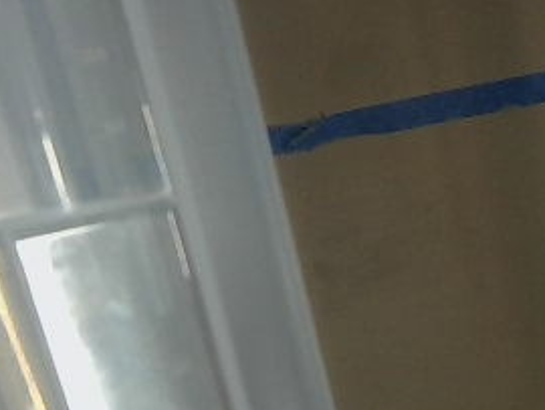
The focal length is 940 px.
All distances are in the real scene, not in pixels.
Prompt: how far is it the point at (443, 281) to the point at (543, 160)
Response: Approx. 54 millimetres

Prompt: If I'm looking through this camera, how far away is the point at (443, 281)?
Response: Approx. 324 millimetres

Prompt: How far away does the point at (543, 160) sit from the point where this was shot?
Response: Approx. 312 millimetres

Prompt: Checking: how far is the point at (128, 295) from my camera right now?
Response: Approx. 326 millimetres

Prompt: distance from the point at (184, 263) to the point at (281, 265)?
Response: Approx. 33 millimetres

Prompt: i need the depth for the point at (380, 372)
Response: Approx. 333 millimetres

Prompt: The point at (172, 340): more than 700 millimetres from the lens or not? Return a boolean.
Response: False

